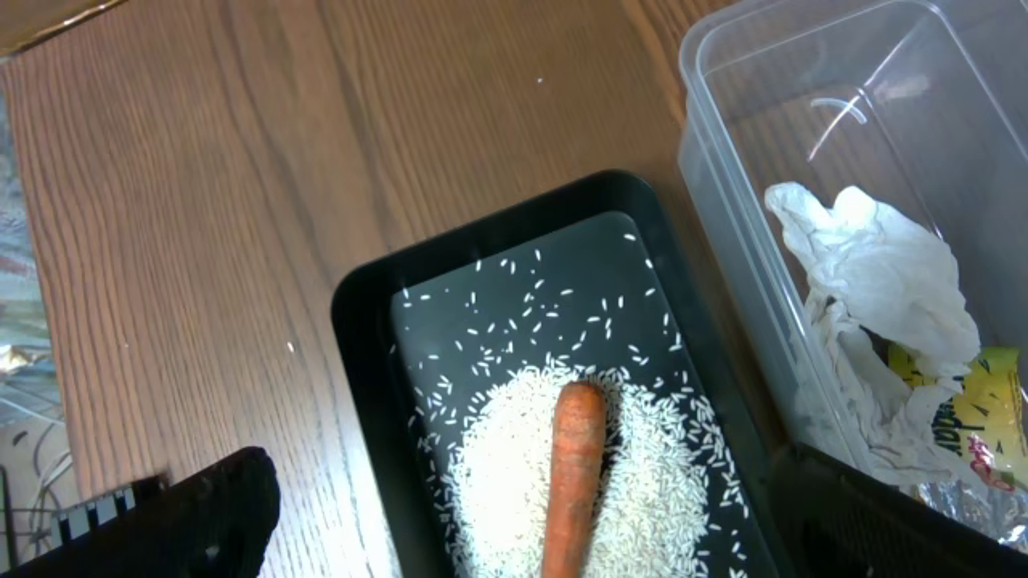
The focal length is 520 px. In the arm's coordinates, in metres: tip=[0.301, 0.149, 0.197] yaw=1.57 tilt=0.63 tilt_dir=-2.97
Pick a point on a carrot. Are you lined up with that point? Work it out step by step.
Carrot: pixel (574, 468)
Spot straight below the gripper: (558, 412)
Error right in the picture ≈ 0.008 m
Error up in the picture ≈ -0.028 m
Picture right, in the arm's axes = (cos(yaw), sin(yaw)) = (cos(1.57), sin(1.57)) = (0.001, 1.000)
Picture up, in the arm's axes = (-sin(yaw), cos(yaw)) = (-1.000, 0.001)
Move = error right × picture right + error up × picture up = 0.008 × (0.001, 1.000) + (-0.028) × (-1.000, 0.001) = (0.028, 0.008) m
Target = tip + move = (0.301, 0.149) + (0.028, 0.008) = (0.329, 0.157) m
Length of the move = √(0.028² + 0.008²) = 0.029 m
Lined up (within 0.02 m)? 0.029 ≥ 0.02, so no
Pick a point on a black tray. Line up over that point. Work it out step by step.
Black tray: pixel (362, 305)
Spot straight below the gripper: (558, 412)
Error right in the picture ≈ -0.115 m
Error up in the picture ≈ 0.058 m
Picture right, in the arm's axes = (cos(yaw), sin(yaw)) = (cos(1.57), sin(1.57)) = (0.001, 1.000)
Picture up, in the arm's axes = (-sin(yaw), cos(yaw)) = (-1.000, 0.001)
Move = error right × picture right + error up × picture up = -0.115 × (0.001, 1.000) + 0.058 × (-1.000, 0.001) = (-0.058, -0.115) m
Target = tip + move = (0.301, 0.149) + (-0.058, -0.115) = (0.243, 0.034) m
Length of the move = √((-0.058)² + (-0.115)²) = 0.129 m
Lined up before the move (within 0.02 m)? 0.129 ≥ 0.02, so no
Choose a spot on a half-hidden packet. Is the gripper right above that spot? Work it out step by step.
Half-hidden packet: pixel (980, 419)
Spot straight below the gripper: (558, 412)
Error right in the picture ≈ 0.207 m
Error up in the picture ≈ -0.002 m
Picture right, in the arm's axes = (cos(yaw), sin(yaw)) = (cos(1.57), sin(1.57)) = (0.001, 1.000)
Picture up, in the arm's axes = (-sin(yaw), cos(yaw)) = (-1.000, 0.001)
Move = error right × picture right + error up × picture up = 0.207 × (0.001, 1.000) + (-0.002) × (-1.000, 0.001) = (0.002, 0.207) m
Target = tip + move = (0.301, 0.149) + (0.002, 0.207) = (0.303, 0.356) m
Length of the move = √(0.002² + 0.207²) = 0.207 m
Lined up (within 0.02 m)? 0.207 ≥ 0.02, so no
